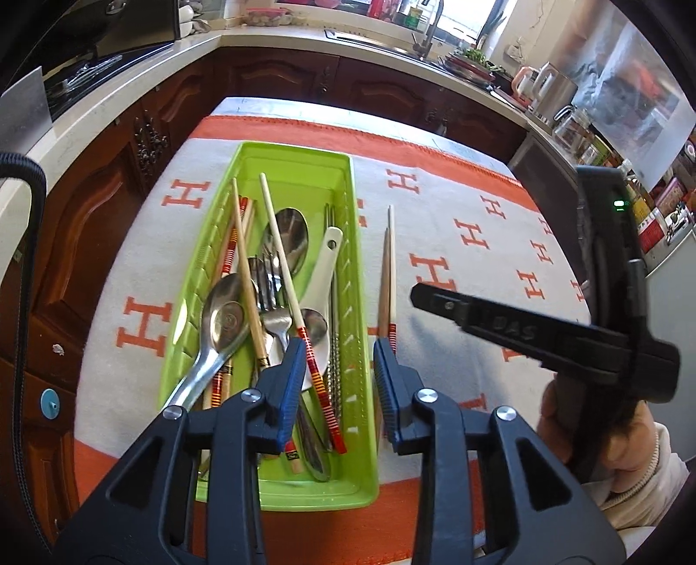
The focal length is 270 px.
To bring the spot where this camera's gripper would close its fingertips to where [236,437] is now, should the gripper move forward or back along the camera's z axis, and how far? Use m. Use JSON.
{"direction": "back", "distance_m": 0.072}

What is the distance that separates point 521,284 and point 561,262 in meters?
0.196

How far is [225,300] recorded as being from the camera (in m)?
0.183

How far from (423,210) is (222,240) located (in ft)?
0.820

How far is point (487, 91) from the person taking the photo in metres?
0.795

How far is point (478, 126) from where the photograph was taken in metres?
0.791

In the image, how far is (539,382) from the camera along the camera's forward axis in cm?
23.0

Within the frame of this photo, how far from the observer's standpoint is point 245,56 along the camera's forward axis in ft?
1.796

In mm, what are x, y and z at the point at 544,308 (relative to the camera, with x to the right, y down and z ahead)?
(293, 48, 302)

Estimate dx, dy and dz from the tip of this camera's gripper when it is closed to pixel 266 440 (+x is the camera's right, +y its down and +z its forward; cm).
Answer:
(-2.2, 1.3, -6.6)

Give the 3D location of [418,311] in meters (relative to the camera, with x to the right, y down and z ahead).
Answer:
(0.072, 0.034, 0.243)

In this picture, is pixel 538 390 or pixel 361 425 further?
pixel 538 390

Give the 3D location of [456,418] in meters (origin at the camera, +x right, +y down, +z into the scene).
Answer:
(0.033, 0.041, 0.064)

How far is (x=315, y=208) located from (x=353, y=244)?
0.092 meters

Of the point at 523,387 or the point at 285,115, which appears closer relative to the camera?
the point at 523,387

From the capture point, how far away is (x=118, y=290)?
0.176 metres

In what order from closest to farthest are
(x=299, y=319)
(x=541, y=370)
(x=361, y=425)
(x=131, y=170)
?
(x=361, y=425) → (x=299, y=319) → (x=541, y=370) → (x=131, y=170)

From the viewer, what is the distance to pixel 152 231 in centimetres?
21.8

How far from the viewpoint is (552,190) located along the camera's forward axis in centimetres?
70.2

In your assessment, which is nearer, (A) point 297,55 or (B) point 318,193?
(B) point 318,193

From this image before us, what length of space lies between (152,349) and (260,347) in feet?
0.301

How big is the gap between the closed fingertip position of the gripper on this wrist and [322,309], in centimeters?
7.4

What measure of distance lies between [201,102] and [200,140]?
41.4 cm

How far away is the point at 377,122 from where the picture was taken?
47.3cm

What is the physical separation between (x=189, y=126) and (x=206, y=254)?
574mm

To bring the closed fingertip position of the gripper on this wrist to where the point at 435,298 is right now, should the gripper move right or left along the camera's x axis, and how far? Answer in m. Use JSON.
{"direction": "right", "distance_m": 0.061}

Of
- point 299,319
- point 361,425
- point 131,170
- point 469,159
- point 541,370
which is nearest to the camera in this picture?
point 361,425
